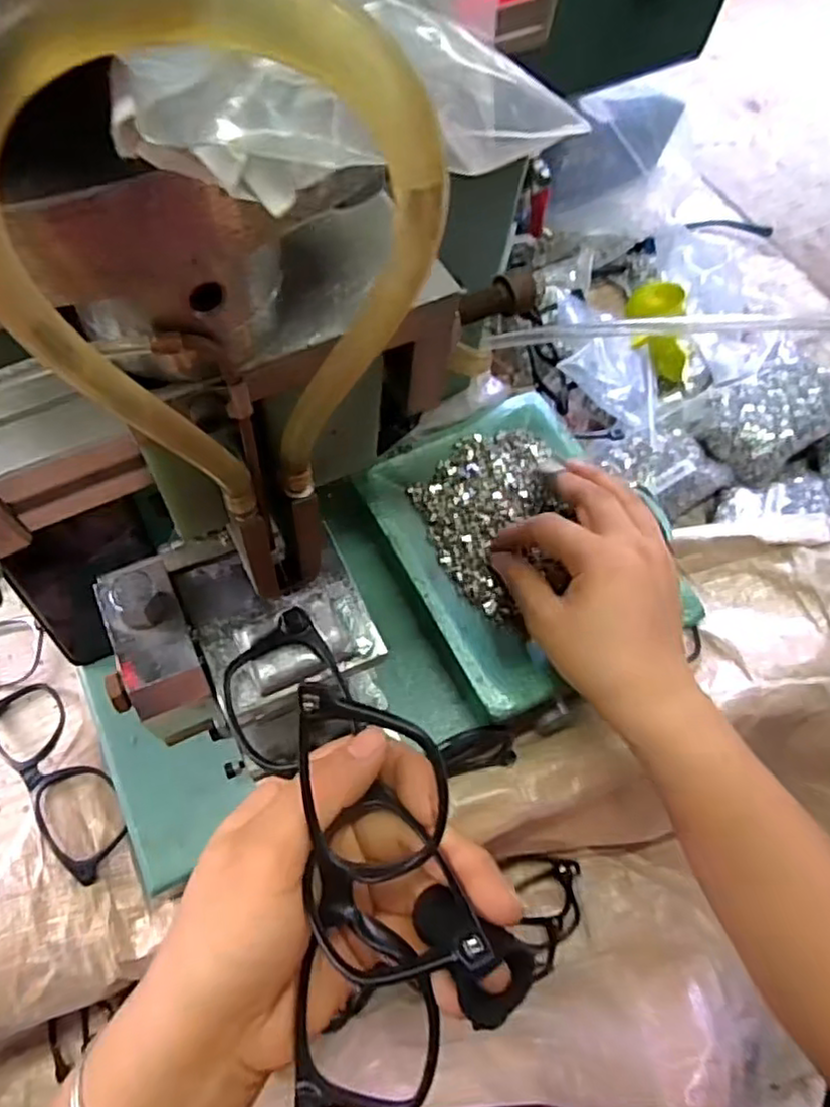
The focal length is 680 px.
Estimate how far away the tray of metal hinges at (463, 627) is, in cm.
44.3
